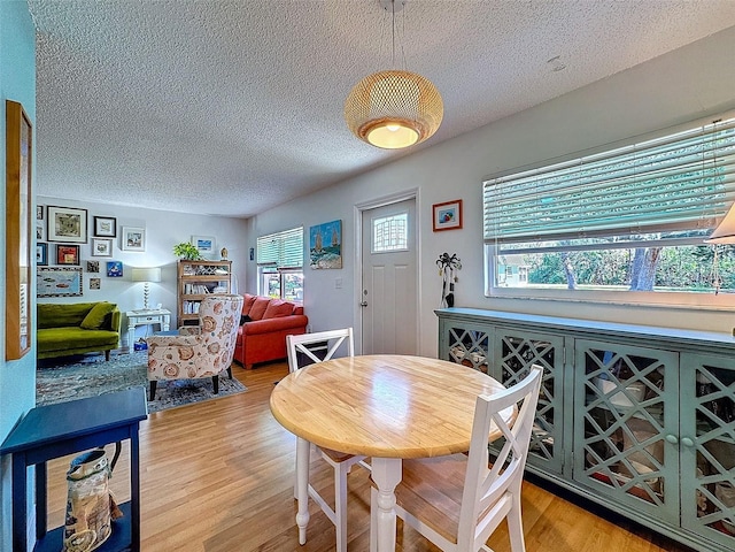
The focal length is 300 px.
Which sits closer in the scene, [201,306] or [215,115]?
[215,115]

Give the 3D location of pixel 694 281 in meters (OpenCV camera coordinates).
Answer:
(1.72, 0.03, 1.59)

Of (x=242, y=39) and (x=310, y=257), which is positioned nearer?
(x=242, y=39)

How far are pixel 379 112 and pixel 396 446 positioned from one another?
3.93 ft

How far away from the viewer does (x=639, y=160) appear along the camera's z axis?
175 centimetres

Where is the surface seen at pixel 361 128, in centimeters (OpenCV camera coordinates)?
(-3, -65, 132)

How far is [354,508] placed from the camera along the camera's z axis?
159 cm

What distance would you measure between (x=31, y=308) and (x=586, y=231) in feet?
9.88

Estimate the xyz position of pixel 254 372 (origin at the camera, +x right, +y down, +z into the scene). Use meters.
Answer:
(-1.48, 1.25, 3.94)

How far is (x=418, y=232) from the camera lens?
9.55ft

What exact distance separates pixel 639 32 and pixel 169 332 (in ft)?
17.1

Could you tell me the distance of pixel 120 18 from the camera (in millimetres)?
1417

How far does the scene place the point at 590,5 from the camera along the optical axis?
4.35ft

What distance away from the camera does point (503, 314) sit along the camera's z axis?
6.77 feet

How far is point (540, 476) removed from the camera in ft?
5.71

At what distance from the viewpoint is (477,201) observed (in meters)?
2.48

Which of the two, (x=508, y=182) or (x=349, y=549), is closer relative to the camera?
(x=349, y=549)

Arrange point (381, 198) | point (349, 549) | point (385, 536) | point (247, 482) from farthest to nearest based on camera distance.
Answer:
point (381, 198)
point (247, 482)
point (349, 549)
point (385, 536)

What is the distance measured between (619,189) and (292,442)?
9.09ft

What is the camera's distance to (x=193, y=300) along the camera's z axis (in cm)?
547

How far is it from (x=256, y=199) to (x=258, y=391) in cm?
299

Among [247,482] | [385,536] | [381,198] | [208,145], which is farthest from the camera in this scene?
[381,198]

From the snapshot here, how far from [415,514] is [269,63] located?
2.24 meters
